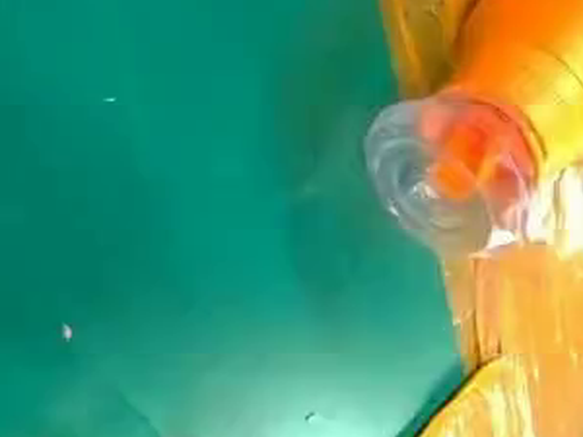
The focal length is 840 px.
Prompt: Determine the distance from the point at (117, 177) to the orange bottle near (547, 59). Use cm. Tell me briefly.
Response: Looks like 15.1cm.

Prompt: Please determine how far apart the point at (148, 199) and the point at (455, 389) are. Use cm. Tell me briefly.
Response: 24.0cm or so.

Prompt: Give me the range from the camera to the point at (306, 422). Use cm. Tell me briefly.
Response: Depth: 34.9cm.

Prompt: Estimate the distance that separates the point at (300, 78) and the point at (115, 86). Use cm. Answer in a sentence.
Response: They're about 7.4cm apart.

